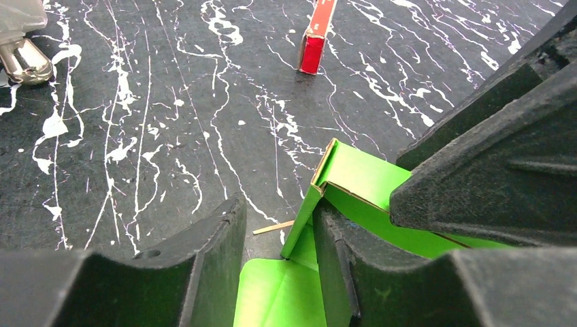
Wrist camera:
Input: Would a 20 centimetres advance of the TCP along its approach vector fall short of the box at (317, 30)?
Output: no
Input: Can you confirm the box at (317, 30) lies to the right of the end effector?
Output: yes
